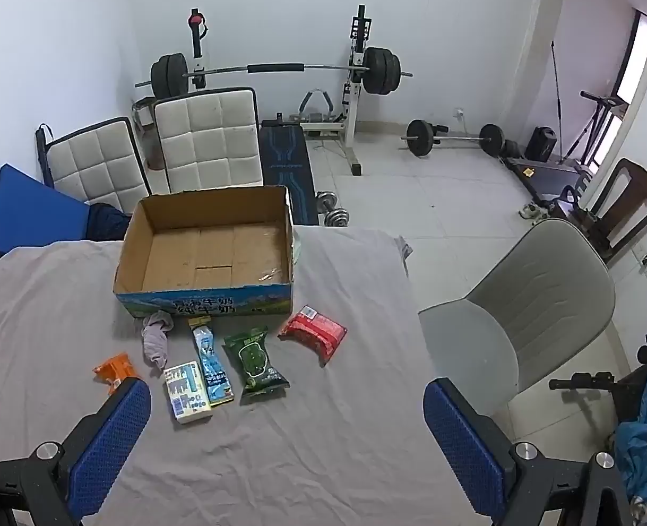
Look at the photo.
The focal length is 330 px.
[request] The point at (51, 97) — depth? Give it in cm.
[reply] about 79.5 cm
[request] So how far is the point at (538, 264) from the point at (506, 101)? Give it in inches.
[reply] about 85.5 in
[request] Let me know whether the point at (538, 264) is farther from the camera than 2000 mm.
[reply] no
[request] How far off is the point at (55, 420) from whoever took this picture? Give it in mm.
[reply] about 389 mm
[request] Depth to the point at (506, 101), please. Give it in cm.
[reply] about 219.1 cm
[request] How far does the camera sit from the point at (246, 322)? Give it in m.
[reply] about 0.579 m
